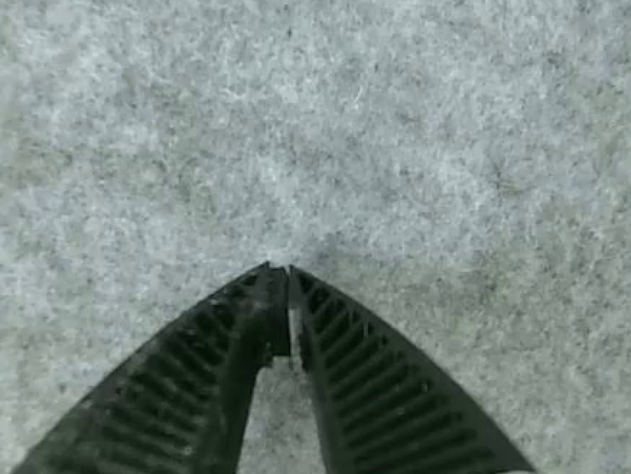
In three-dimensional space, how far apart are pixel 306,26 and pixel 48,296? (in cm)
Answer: roughly 7.6 cm
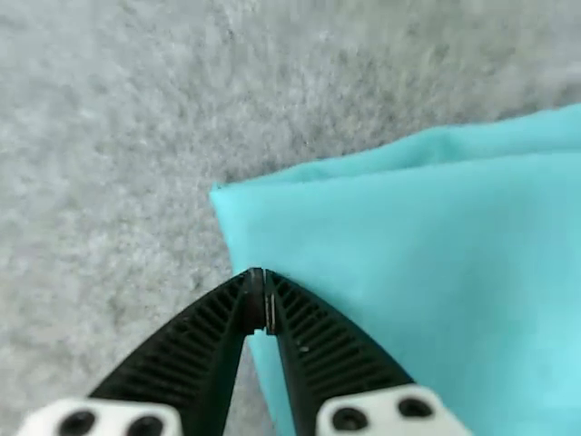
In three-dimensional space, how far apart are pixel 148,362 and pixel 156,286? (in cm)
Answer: roughly 6.0 cm
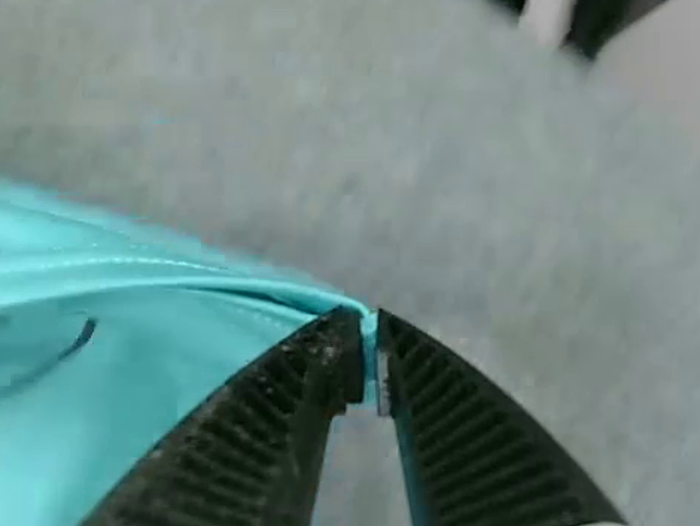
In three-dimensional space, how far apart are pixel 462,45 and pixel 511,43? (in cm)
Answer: roughly 3.4 cm
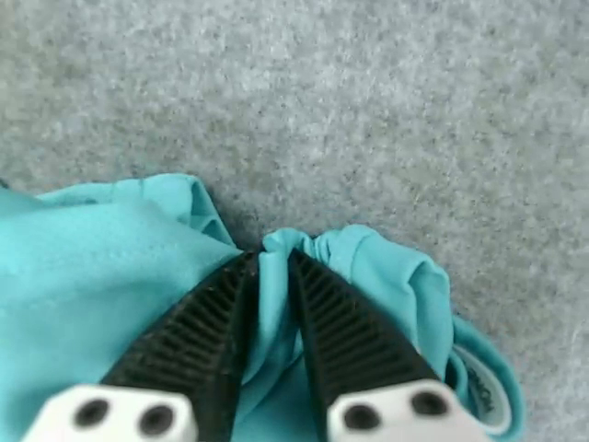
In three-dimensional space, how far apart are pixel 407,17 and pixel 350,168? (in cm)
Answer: roughly 4.5 cm
